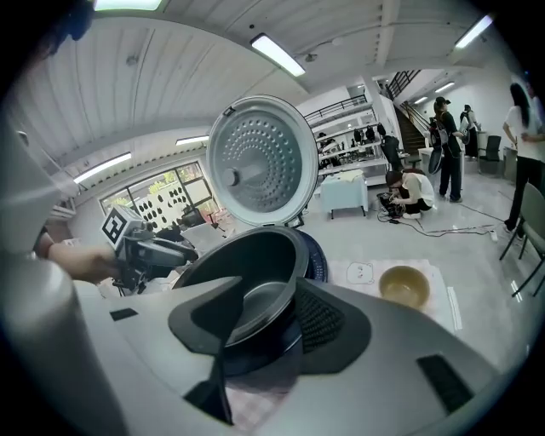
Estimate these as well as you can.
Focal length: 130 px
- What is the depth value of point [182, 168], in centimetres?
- Point [182, 168] sits about 382 cm away.
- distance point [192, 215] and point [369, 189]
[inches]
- Just about 167 in.
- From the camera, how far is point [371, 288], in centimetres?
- 25 cm.
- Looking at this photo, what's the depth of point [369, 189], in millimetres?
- It's 2487 mm away.
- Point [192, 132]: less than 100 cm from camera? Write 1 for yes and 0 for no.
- 0
